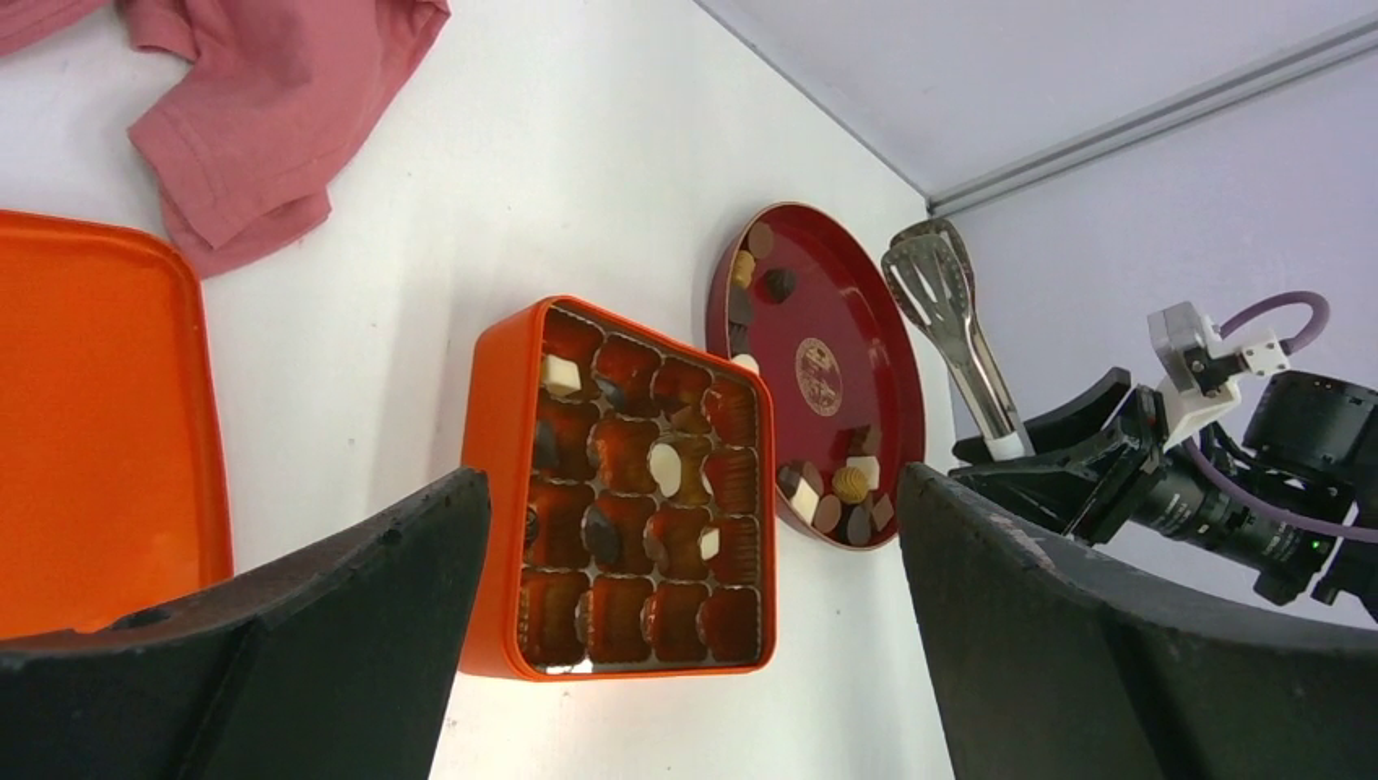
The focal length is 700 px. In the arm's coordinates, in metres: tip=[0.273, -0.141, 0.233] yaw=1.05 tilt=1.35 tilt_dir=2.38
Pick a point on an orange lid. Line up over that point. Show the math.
Orange lid: at (112, 470)
Spot straight below the gripper: (312, 568)
Error right in the image ≈ -0.074 m
Error up in the image ≈ 0.029 m
Image right, in the arm's axes = (cos(yaw), sin(yaw)) = (cos(1.05), sin(1.05)) = (0.498, 0.867)
Image up, in the arm's axes = (-sin(yaw), cos(yaw)) = (-0.867, 0.498)
Move = error right · image right + error up · image up = -0.074 · (0.498, 0.867) + 0.029 · (-0.867, 0.498) = (-0.062, -0.050) m
Goal = tip + move = (0.273, -0.141) + (-0.062, -0.050) = (0.211, -0.191) m
Distance to move = √((-0.062)² + (-0.050)²) = 0.080 m
Already lined up (within 0.02 m)? 0.080 ≥ 0.02, so no
